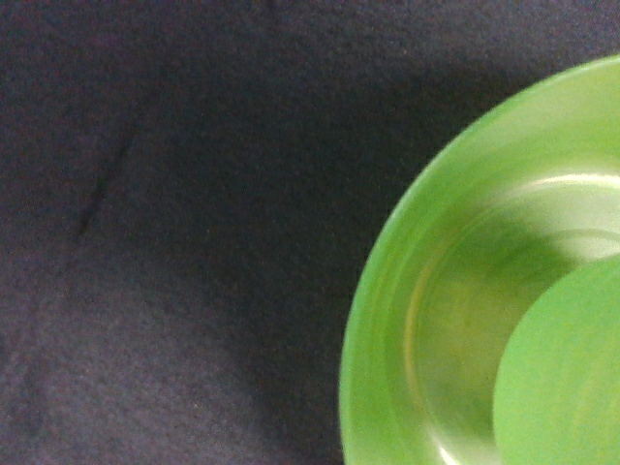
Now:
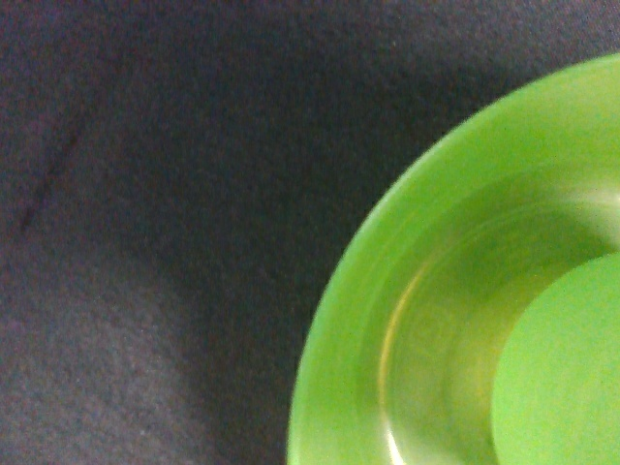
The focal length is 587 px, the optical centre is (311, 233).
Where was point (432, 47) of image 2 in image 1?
[438, 54]
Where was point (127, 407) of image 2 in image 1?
[181, 383]
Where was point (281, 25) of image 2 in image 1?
[303, 40]
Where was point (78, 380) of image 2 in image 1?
[137, 361]
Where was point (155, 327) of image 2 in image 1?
[203, 312]
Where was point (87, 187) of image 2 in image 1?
[137, 190]
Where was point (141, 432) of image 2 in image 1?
[195, 405]
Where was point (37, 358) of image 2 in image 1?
[99, 344]
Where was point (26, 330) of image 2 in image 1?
[88, 320]
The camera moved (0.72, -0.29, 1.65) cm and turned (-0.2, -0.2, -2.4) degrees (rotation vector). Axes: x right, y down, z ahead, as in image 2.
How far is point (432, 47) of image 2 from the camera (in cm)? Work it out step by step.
Same point in image 1: (438, 54)
Lens distortion: small
Corrected for the turn = (438, 54) rotated by (0.2, 0.2, 2.4) degrees = (448, 57)
Shift in x = 448 - 432 = 16 px
Pixels from centre = 448 - 311 = 137 px
Depth = (focal length * move right - pixels from centre * move ahead) / shift = (587 * 0.72 - 137 * 1.65) / 16 = (422.64 - 226.05) / 16 = 196.59 / 16 = 12.3 cm
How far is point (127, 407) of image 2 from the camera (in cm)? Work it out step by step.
Same point in image 1: (181, 383)
Lens distortion: small
Corrected for the turn = (181, 383) rotated by (0.2, 0.2, 2.4) degrees = (177, 375)
Shift in x = 177 - 127 = 50 px
Pixels from centre = 177 - 311 = -134 px
Depth = (focal length * move right - pixels from centre * move ahead) / shift = (587 * 0.72 - (-134) * 1.65) / 50 = (422.64 - (-221.1)) / 50 = 643.74 / 50 = 12.9 cm
